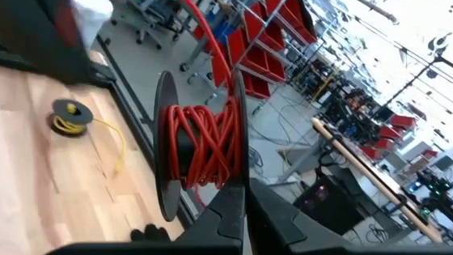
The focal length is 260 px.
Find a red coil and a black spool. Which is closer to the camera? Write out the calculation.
Red coil: pixel (218, 140), depth ~ 11.3 cm
Black spool: pixel (82, 117), depth ~ 46.5 cm
Depths: 11.3 < 46.5
Closer to the camera: red coil
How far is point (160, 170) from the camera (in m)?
0.10
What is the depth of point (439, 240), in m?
1.66
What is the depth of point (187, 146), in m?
0.12
